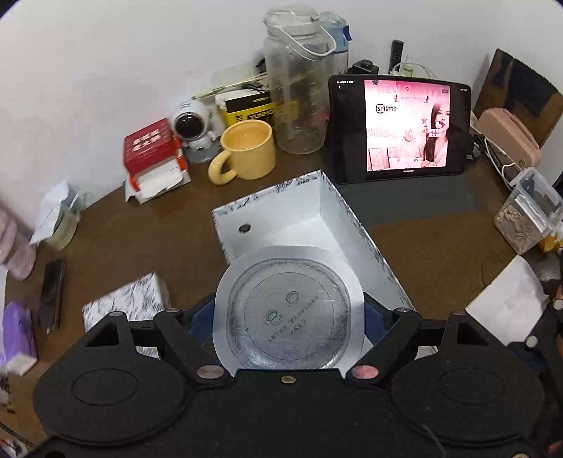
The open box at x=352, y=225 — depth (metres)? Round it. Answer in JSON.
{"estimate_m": 0.31}
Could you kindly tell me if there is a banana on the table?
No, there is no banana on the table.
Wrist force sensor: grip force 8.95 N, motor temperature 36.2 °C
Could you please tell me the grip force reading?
8.95 N
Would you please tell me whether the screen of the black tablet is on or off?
The tablet's screen is on.
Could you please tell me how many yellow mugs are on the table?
One mug
